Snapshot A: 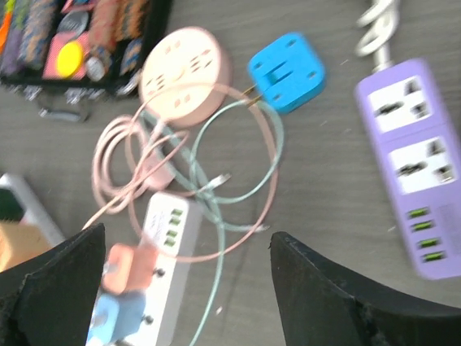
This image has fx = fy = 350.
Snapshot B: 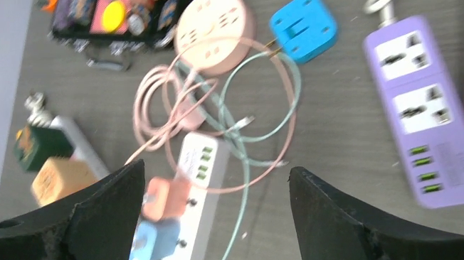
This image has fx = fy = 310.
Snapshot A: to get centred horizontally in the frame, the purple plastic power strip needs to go left.
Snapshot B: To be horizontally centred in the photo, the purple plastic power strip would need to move left.
